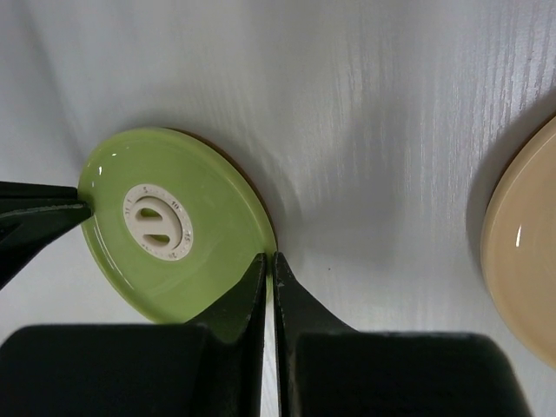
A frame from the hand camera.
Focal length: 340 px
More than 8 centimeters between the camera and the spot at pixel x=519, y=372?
yes
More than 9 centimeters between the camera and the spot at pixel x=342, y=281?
yes
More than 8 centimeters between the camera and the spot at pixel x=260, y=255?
yes
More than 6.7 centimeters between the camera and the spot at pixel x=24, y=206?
yes
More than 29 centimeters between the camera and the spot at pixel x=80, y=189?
no
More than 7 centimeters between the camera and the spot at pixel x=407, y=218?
yes
